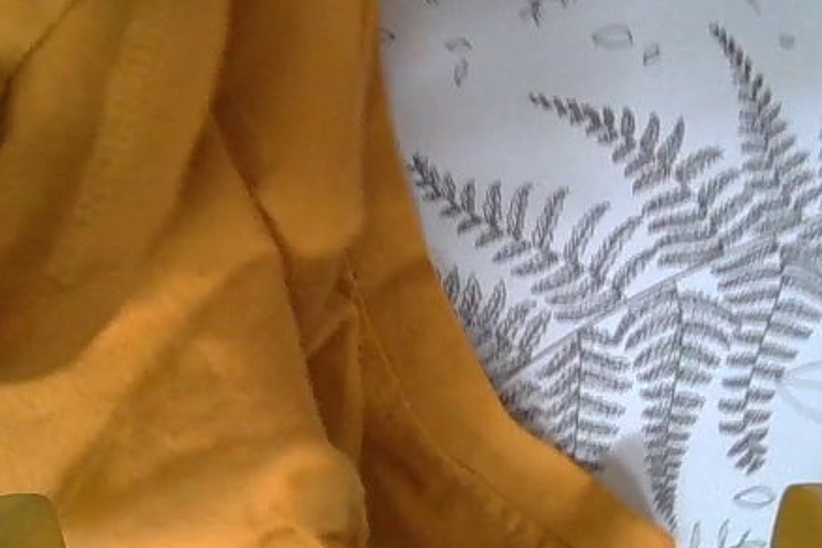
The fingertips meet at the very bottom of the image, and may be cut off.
The arm's lateral step to align the jaws with the orange cloth at (117, 274) is 1.9 inches to the left.
In the gripper's camera frame, the direction toward the orange cloth at (117, 274) is up.
